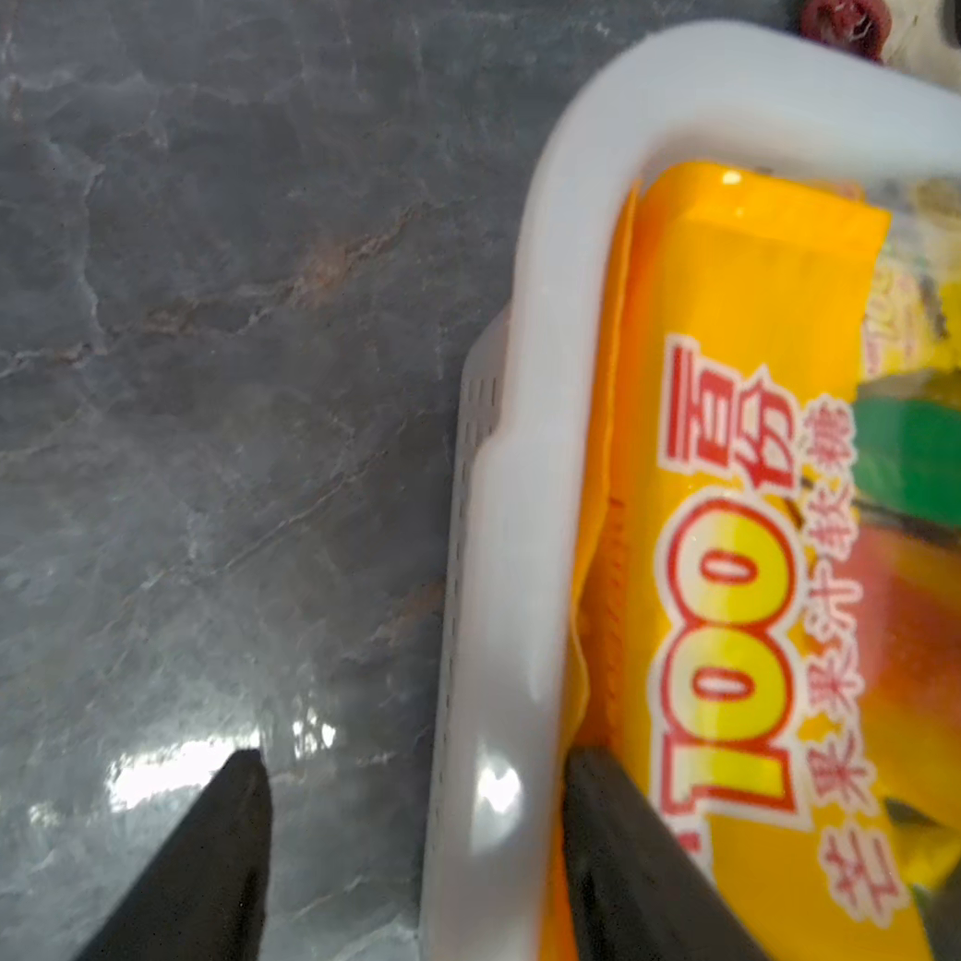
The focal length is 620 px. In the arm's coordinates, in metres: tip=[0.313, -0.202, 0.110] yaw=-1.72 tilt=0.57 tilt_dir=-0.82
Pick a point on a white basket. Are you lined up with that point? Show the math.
White basket: at (741, 95)
Going straight down, the gripper lands at: (408, 780)
Offset right in the image ≈ 0.051 m
Offset up in the image ≈ 0.100 m
Image right, in the arm's axes = (cos(yaw), sin(yaw)) = (cos(-1.72), sin(-1.72)) = (-0.149, -0.989)
Image up, in the arm's axes = (-sin(yaw), cos(yaw)) = (0.989, -0.149)
Move = offset right × image right + offset up × image up = 0.051 × (-0.149, -0.989) + 0.100 × (0.989, -0.149) = (0.091, -0.065) m
Target = tip + move = (0.313, -0.202) + (0.091, -0.065) = (0.404, -0.267) m
Length of the move = √(0.091² + (-0.065)²) = 0.112 m
Lined up (within 0.02 m)? 0.112 ≥ 0.02, so no
